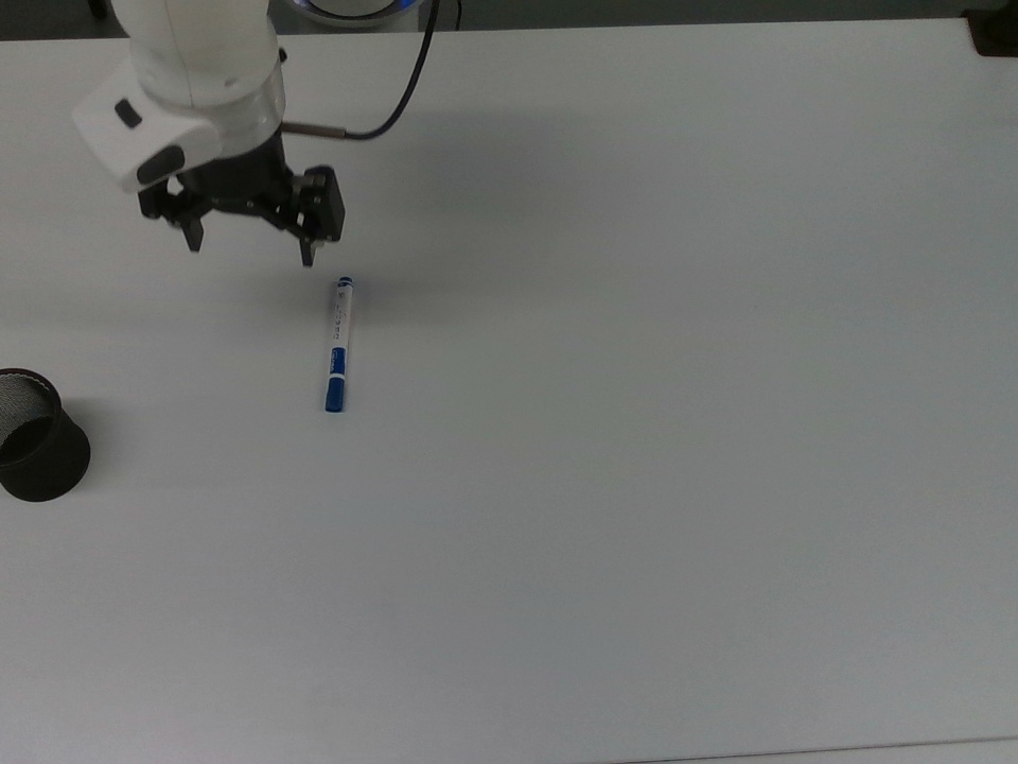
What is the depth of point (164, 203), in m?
0.723
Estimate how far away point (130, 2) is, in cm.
49.2
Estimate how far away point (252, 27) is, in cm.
52.5
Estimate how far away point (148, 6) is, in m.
0.490
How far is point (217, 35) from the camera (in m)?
0.511
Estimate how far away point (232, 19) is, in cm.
50.7
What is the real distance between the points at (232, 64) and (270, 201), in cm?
15.8
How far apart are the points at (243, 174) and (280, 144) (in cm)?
3.7
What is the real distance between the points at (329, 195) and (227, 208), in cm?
8.0
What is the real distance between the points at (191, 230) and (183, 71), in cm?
22.1
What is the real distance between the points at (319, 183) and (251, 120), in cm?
10.3
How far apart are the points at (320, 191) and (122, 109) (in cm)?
15.1
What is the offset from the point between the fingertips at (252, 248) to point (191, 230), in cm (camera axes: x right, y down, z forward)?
-4.3, -1.0, -2.8
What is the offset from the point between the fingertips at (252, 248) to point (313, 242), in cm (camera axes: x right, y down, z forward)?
5.3, 0.0, -3.2
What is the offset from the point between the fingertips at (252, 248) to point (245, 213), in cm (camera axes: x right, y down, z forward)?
0.6, -1.7, -6.3
